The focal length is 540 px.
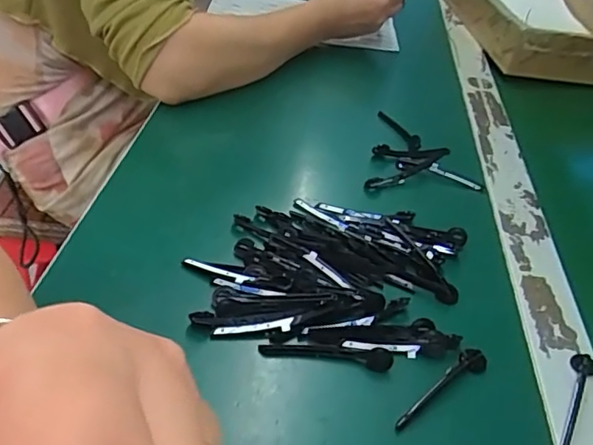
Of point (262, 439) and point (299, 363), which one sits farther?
point (299, 363)

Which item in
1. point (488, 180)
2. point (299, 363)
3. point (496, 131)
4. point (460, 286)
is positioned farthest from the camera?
point (496, 131)

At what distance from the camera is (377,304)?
33.4cm

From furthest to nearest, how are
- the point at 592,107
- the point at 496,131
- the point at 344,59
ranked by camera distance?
the point at 592,107, the point at 344,59, the point at 496,131

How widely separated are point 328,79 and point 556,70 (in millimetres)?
265

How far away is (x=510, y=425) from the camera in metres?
0.29

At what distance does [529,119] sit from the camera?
0.75 metres

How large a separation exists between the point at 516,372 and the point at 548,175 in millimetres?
689

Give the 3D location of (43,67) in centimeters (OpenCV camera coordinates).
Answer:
(-30.1, -18.5, 64.6)

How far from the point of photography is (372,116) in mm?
529

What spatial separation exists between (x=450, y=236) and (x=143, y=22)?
307 millimetres

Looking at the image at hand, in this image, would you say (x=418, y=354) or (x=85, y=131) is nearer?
(x=418, y=354)

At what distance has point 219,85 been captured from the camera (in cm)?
50.9

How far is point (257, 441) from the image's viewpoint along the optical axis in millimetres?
270

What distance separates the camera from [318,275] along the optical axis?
34.4 cm

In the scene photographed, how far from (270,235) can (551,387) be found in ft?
0.64

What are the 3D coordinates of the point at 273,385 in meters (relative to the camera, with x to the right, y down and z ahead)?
(-0.012, 0.088, 0.291)

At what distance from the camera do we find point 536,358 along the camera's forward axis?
1.052 feet

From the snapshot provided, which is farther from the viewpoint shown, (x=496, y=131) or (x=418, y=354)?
(x=496, y=131)

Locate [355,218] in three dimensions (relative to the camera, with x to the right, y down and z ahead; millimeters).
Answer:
(43, -3, 391)

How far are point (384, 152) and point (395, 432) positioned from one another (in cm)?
25.4

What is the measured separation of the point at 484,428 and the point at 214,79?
0.36 meters

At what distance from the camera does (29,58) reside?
2.094 ft
